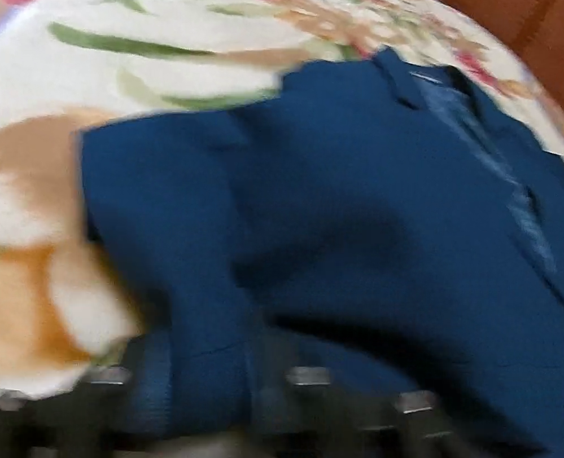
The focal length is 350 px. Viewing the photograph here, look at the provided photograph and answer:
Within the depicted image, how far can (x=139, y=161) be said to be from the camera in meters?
0.125

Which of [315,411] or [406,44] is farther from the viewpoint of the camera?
[406,44]

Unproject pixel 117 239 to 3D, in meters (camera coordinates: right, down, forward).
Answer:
(-0.053, 0.004, 0.105)

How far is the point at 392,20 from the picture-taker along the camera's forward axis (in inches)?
18.52

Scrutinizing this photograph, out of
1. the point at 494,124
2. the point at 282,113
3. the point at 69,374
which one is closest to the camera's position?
the point at 69,374

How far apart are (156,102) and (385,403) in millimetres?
157

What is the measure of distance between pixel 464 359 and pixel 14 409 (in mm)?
158

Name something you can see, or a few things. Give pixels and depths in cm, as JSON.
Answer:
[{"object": "sleeve cuff", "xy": [210, 393], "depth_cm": 9.0}]

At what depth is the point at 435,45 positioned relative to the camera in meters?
0.480

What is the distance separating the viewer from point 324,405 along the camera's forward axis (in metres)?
0.073

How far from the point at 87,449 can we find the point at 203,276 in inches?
2.63

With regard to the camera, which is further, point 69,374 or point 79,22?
point 79,22

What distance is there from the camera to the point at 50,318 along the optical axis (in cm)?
8.6

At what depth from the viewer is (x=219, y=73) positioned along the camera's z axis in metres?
0.189

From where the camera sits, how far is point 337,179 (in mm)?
147

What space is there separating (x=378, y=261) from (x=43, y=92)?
174 mm

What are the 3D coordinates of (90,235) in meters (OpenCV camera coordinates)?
(-0.065, 0.002, 0.106)

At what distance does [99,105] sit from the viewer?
0.140 meters
